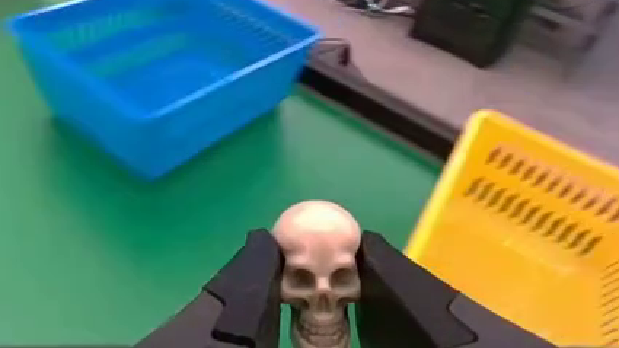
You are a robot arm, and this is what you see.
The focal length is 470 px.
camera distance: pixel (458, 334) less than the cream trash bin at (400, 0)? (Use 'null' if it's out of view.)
null
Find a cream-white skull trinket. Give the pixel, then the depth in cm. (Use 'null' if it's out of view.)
(321, 277), 9.4 cm
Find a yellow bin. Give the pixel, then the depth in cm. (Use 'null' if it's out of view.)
(560, 243), 28.7 cm
